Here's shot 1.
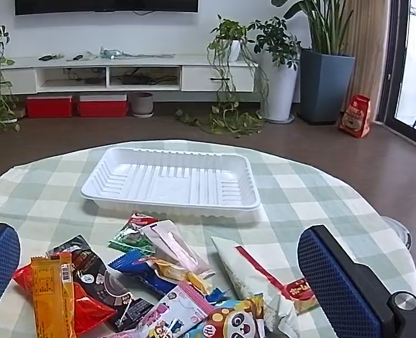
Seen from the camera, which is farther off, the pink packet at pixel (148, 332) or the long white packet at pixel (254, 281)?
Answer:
The long white packet.
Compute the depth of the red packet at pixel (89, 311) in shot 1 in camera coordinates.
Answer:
30.4 centimetres.
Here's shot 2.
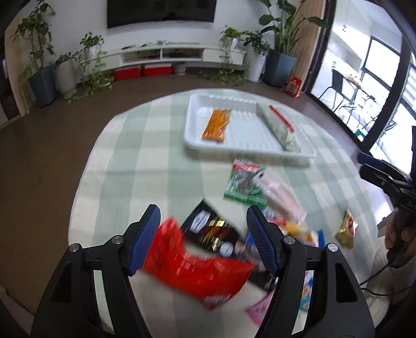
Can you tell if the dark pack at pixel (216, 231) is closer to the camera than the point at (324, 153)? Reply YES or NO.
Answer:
YES.
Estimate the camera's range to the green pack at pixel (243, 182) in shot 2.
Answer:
23.4 centimetres.
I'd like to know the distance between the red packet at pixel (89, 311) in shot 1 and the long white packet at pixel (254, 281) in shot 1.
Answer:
18.3 centimetres.
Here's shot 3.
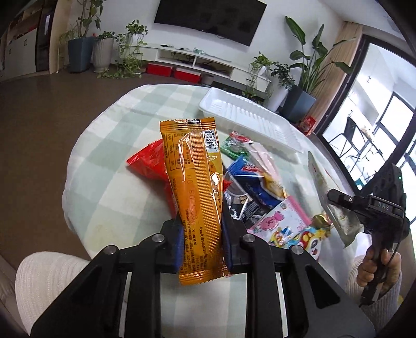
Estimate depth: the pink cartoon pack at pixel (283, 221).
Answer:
17.0 centimetres.
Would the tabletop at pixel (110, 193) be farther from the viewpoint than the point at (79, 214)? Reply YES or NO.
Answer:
YES.
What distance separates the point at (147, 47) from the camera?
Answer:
145.9 centimetres.
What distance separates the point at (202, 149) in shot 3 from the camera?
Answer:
11.5 centimetres.
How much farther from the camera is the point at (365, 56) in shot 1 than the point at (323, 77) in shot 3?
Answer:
74.8 centimetres.
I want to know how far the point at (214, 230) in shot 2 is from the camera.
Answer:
16.7 centimetres.
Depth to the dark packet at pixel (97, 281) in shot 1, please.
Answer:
36.3 centimetres.
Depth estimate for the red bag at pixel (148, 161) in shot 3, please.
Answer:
18.1 centimetres.
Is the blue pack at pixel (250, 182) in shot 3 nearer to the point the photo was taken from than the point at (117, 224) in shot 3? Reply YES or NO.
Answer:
NO.
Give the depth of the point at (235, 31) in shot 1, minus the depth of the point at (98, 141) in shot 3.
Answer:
199.1 centimetres.
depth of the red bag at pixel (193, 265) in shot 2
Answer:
13.1 centimetres.
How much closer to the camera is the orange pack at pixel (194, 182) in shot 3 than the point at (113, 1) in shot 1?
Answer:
197.8 centimetres.
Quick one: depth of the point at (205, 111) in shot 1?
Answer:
246.2 centimetres.
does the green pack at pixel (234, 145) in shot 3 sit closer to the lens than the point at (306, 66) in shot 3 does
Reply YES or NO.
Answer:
YES.
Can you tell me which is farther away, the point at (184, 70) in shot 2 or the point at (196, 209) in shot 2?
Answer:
The point at (184, 70) in shot 2.
